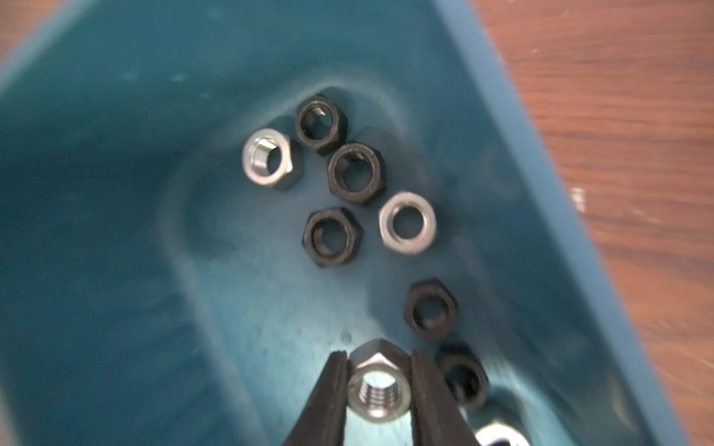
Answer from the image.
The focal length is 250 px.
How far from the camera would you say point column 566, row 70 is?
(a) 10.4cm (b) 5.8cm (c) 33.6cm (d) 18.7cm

(a) 10.4cm

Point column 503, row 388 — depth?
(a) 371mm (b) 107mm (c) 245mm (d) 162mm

(b) 107mm

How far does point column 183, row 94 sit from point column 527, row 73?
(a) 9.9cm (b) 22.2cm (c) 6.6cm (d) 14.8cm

(d) 14.8cm

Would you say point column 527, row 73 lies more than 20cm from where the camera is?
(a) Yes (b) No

(b) No

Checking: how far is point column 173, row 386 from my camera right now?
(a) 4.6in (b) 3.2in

(a) 4.6in

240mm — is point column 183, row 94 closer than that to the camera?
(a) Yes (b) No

(a) Yes

